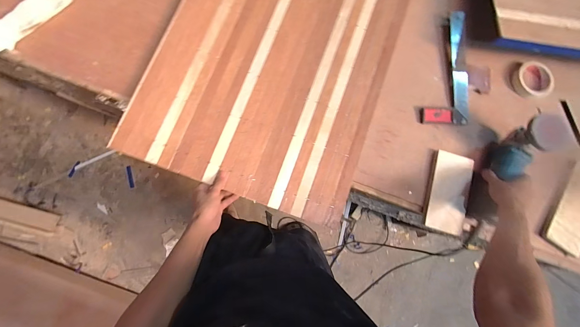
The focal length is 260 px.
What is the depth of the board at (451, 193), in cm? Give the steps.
Edge pixels: (455, 154), (441, 231)
Actual size: about 18.8 cm
Size in pixels = sqrt((455 - 441)^2 + (231 - 154)^2) = 78 px
Depth = focal length * actual size / size in pixels = 260 * 18.8 / 78 = 62.7 cm
